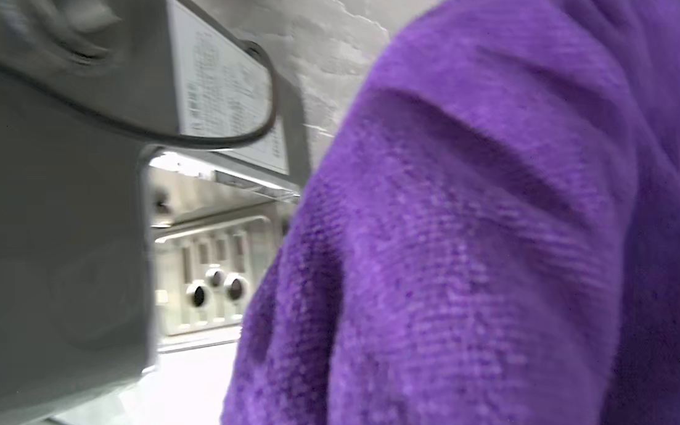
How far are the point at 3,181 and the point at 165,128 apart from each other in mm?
80

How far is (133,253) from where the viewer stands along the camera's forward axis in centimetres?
19.5

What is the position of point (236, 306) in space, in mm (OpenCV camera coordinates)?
(-84, 74, 369)

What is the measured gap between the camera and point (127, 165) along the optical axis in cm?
19.9

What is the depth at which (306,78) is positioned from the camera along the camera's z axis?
16.03 inches

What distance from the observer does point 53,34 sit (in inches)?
6.96

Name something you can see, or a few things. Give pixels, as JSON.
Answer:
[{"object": "cloth", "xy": [527, 267]}]

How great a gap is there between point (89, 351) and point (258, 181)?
155mm

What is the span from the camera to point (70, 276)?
170 millimetres

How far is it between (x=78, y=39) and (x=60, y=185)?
55 millimetres

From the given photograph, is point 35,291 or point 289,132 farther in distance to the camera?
point 289,132

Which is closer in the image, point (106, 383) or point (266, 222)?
point (106, 383)

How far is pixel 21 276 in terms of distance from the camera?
6.15 inches

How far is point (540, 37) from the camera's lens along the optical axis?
62mm

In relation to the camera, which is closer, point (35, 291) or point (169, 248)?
point (35, 291)

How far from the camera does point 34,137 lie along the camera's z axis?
0.166 metres

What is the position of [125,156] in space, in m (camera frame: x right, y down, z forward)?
(-0.093, -0.023, 0.199)

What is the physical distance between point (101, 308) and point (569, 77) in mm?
182
